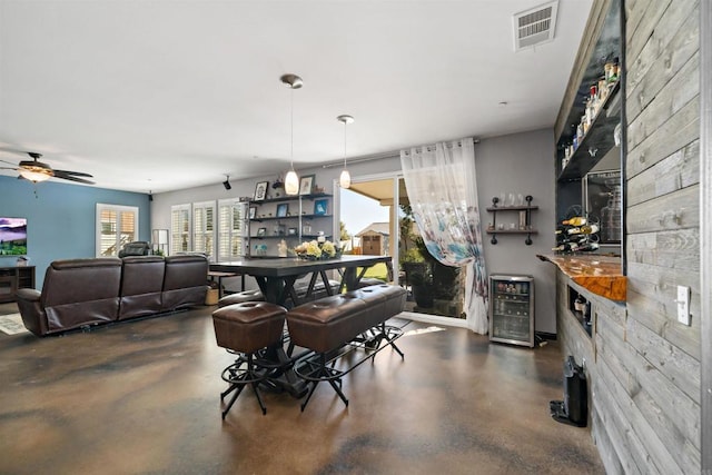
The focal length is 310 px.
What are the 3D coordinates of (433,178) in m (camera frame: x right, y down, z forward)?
(1.13, -0.86, 4.55)

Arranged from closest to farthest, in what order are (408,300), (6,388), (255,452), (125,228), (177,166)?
(255,452)
(6,388)
(408,300)
(177,166)
(125,228)

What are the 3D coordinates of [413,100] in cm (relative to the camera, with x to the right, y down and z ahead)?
(59, -140, 320)

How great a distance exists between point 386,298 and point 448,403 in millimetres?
1002

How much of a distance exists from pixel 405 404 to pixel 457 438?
1.57 ft

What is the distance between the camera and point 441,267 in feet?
15.6

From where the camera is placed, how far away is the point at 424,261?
16.0 feet

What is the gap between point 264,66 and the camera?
2.57 m

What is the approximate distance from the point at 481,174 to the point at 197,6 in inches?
144

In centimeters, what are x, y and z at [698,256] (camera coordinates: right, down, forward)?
(91, 5, 83)

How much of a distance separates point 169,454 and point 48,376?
6.45ft

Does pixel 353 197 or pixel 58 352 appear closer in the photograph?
pixel 58 352

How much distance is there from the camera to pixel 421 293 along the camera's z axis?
492cm

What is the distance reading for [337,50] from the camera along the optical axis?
7.72 feet

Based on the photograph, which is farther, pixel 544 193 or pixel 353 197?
pixel 353 197

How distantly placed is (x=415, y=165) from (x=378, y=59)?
7.81 ft

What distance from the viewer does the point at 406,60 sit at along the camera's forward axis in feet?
8.16

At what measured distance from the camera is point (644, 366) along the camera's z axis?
115cm

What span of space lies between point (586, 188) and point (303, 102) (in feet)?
10.1

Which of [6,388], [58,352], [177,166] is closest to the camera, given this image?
[6,388]

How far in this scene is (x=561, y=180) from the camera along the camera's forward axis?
12.0 ft

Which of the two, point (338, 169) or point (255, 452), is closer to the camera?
point (255, 452)

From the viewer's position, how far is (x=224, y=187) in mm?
7684
